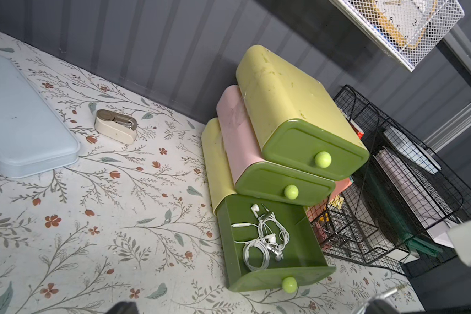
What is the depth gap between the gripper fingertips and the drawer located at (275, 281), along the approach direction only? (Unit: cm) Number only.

20.0

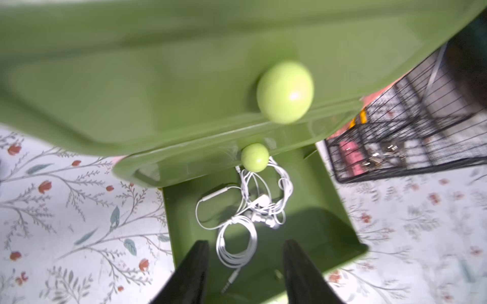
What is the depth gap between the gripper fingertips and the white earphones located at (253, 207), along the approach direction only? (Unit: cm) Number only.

10.9

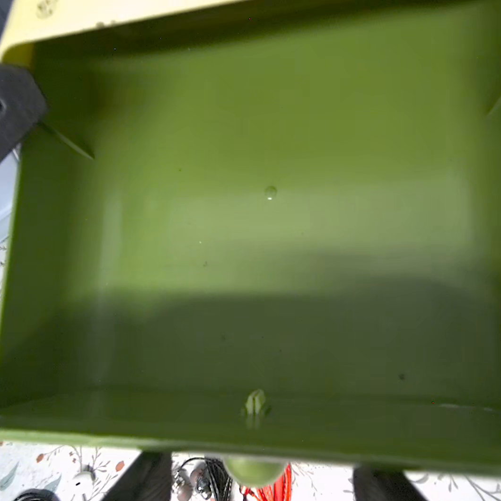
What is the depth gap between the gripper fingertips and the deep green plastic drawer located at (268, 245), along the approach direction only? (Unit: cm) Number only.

6.9

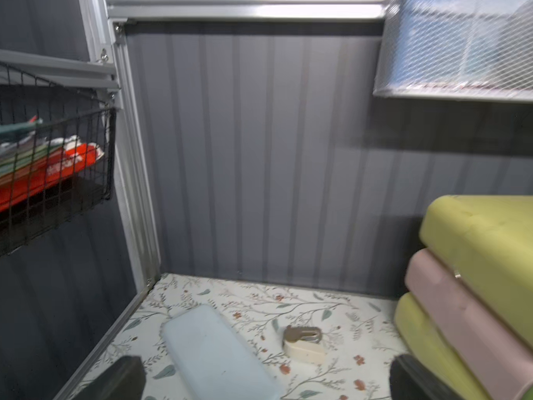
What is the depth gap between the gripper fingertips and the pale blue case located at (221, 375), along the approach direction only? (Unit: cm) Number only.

15.7

